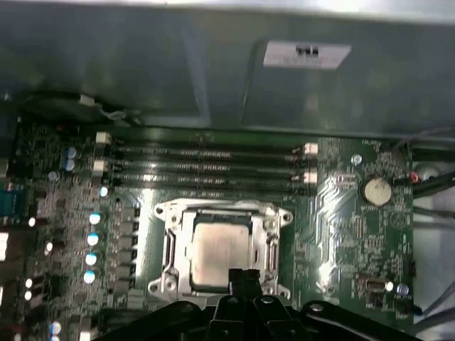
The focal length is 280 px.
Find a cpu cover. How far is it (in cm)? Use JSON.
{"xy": [270, 245], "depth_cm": 20.2}
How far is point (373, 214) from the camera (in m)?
0.210
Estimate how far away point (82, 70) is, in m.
0.136
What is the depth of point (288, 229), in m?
0.208
